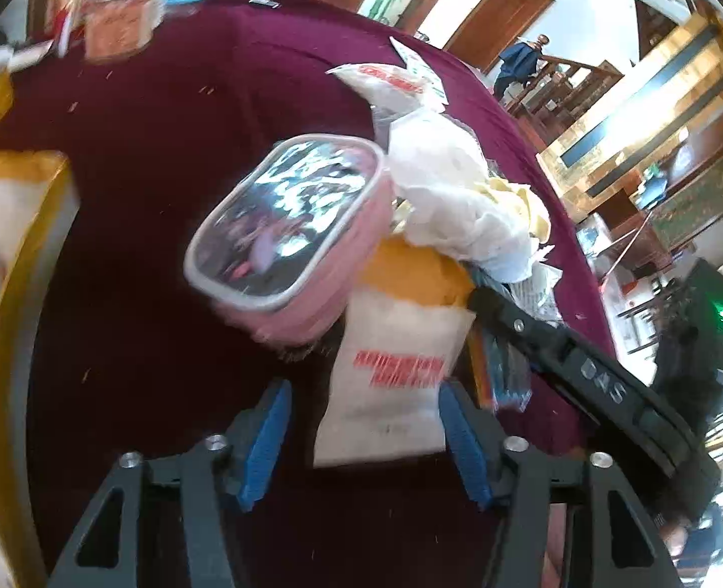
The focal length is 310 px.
[request] please estimate depth for the spot at pixel (605, 254)
Roughly is fine.
[reply] 210 cm
[request] Would you say the maroon tablecloth @ (143, 155) is behind the spot at pixel (353, 60), depth-wise, from the camera's view?
[reply] no
[request] Given the spot at pixel (179, 113) and the spot at pixel (340, 529), return the one closer to the camera.
[reply] the spot at pixel (340, 529)
[request] What is the distance between the spot at pixel (179, 113) and the maroon tablecloth @ (143, 155), measured point to point? Roughly is fine.
[reply] 5 cm
[request] distance from camera to the spot at pixel (234, 240)? Roughly is fine.
[reply] 12 cm
